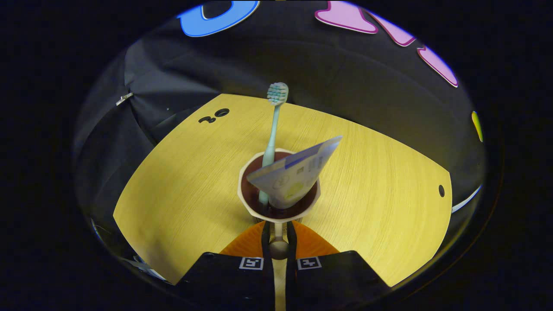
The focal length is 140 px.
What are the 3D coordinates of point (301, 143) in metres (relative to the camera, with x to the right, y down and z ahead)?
(0.060, -0.046, 0.339)

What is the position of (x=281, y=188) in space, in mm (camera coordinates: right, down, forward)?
(2, 19, 79)

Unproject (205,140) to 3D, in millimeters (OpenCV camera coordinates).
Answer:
(-210, -62, 365)

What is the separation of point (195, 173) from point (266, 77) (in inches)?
14.87

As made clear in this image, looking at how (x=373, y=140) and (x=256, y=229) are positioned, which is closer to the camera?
(x=256, y=229)

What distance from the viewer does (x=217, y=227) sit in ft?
0.71

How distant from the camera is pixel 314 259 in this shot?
0.06 metres

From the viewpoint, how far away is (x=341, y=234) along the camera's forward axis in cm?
19.9

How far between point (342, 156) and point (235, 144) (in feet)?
0.89

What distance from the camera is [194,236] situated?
0.20m

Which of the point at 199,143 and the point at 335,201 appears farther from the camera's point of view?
the point at 199,143

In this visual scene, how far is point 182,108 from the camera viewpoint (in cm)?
53.7

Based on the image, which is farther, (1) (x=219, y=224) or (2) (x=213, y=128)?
(2) (x=213, y=128)

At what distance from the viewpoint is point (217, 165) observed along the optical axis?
306 mm

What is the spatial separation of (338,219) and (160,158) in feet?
1.74

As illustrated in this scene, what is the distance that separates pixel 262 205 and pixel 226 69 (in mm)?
496

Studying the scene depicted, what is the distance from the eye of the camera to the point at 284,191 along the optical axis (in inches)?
3.29

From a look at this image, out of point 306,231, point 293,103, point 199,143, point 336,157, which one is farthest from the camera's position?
point 293,103

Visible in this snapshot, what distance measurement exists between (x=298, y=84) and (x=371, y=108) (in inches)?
8.72

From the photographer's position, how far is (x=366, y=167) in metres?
0.28

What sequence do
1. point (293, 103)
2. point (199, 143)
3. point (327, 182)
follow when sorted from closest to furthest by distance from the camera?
point (327, 182) → point (199, 143) → point (293, 103)

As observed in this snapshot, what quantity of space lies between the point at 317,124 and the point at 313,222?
297 millimetres

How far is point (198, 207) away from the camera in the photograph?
0.791 feet
